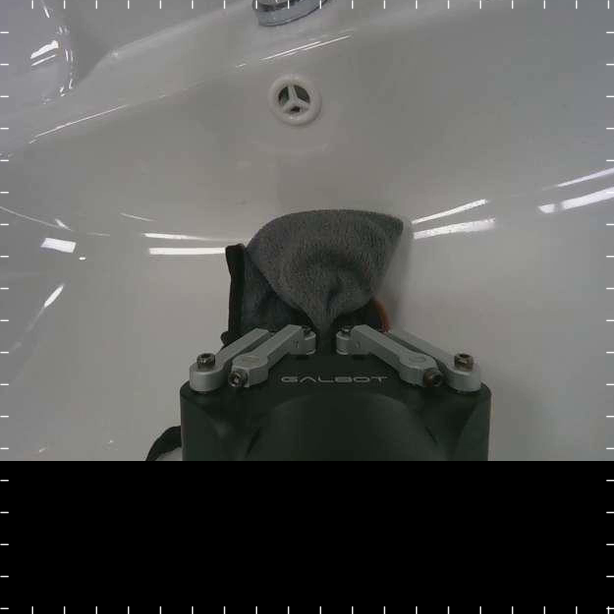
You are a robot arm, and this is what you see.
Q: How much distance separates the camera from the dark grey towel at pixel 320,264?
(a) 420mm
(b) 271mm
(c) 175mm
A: c
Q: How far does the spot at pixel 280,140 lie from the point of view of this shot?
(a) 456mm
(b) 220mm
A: b
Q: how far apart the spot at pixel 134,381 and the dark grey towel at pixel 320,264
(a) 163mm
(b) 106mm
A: a
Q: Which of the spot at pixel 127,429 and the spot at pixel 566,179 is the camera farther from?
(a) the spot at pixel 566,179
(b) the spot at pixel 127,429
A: b
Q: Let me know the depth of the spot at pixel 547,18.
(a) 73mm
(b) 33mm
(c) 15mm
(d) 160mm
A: d
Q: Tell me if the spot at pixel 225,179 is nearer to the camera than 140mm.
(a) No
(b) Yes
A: a
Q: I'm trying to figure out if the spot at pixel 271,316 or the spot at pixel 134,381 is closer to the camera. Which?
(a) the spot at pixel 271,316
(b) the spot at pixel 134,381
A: a
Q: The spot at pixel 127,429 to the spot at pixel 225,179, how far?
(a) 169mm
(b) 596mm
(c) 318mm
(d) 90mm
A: a
